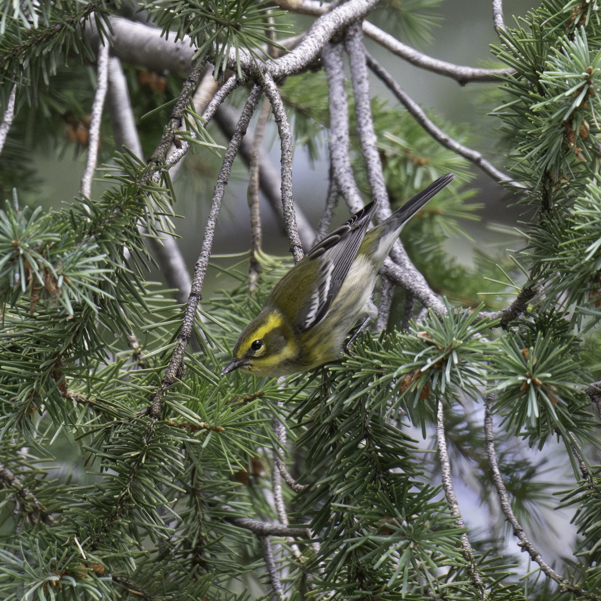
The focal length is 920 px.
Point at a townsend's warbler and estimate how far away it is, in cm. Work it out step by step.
Pixel: (324, 295)
Endpoints: (250, 373), (448, 173)
Span in pixels = sqrt((448 - 250)^2 + (373 - 173)^2) = 281 px
Real span: about 12.2 cm
Depth = focal length * real span / span in pixels = 920 * 12.2 / 281 = 39.9 cm
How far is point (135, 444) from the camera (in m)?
0.285
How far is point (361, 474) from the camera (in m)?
0.292
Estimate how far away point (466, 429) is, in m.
0.420
